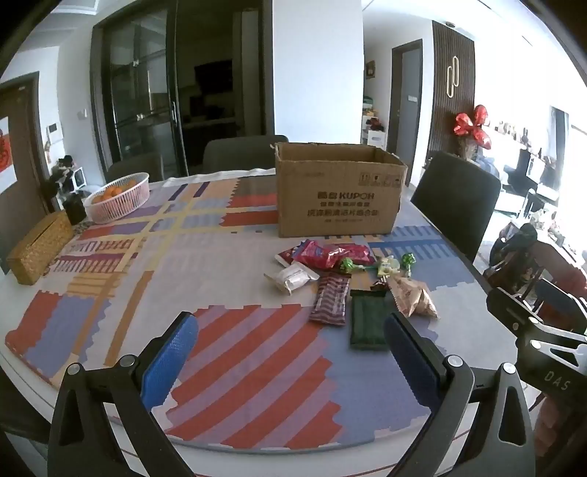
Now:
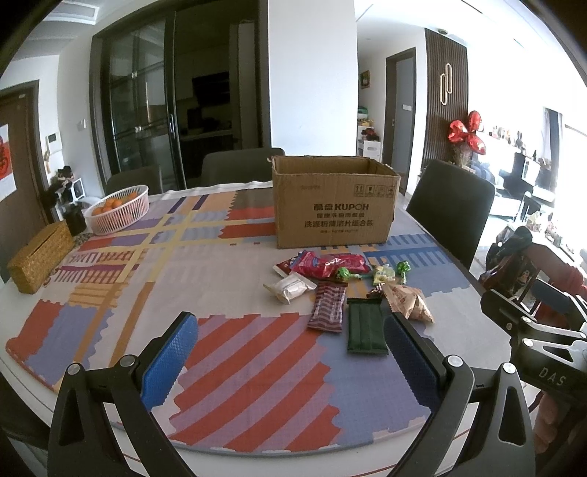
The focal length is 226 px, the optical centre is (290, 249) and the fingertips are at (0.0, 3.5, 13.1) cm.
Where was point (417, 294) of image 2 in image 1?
[422, 288]
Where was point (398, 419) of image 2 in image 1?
[401, 417]
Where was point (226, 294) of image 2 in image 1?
[226, 283]
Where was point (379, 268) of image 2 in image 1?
[383, 259]
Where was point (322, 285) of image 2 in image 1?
[325, 275]
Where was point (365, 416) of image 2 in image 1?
[367, 414]
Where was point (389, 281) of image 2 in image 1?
[393, 273]
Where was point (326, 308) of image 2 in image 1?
[329, 300]
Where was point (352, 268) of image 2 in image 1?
[356, 259]
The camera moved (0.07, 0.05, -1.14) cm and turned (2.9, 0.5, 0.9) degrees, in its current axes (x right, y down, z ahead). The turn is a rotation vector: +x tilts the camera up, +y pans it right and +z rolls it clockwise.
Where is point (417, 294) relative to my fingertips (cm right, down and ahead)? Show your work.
Match in image 1: (422, 288)
Lens distortion: too large to triangulate
Estimated depth ≈ 27.3 cm
Right of the camera ≈ 17.6 cm
Down from the camera ≈ 6.3 cm
Offset = (right, down, depth) - fingertips = (17.6, 6.3, 27.3) - (0.0, 3.5, 13.1) = (17.6, 2.8, 14.2) cm
Between the fingers? no
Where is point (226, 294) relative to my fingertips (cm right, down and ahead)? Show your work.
Match in image 1: (226, 283)
Lens distortion: small
With the camera's turn undone = (226, 283) rotated by (-2.9, -0.5, -0.9) degrees = (224, 296)
Parallax in x = 224 - 226 = -2 px, too small to triangulate
Estimated depth ≈ 33.8 cm
Right of the camera ≈ -10.0 cm
Down from the camera ≈ 7.0 cm
Offset = (right, down, depth) - fingertips = (-10.0, 7.0, 33.8) - (0.0, 3.5, 13.1) = (-10.0, 3.5, 20.7) cm
Between the fingers? no
